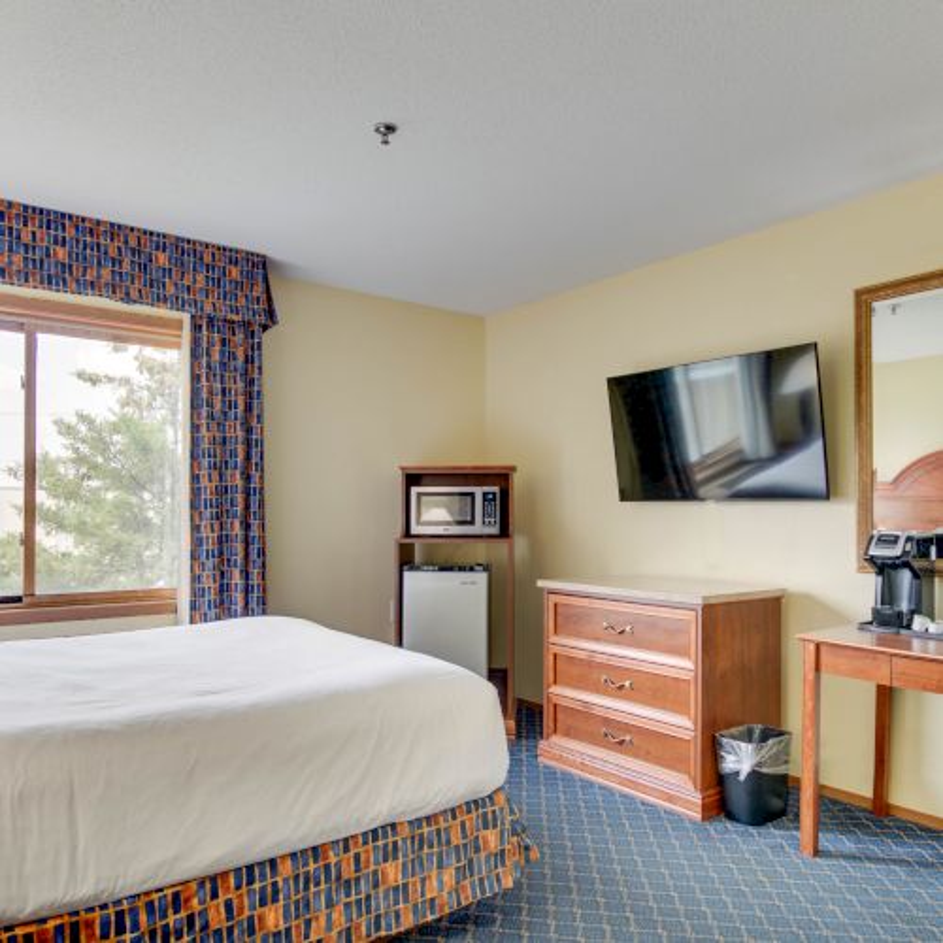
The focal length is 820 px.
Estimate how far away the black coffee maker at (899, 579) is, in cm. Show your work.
Opposite edges: (903, 531), (903, 629)
True size ≈ 37.3 cm
Apparent size = 629 − 531 = 98 px
Distance from the camera = focal length × true size ÷ apparent size = 820 × 37.3 ÷ 98 = 312.1 cm
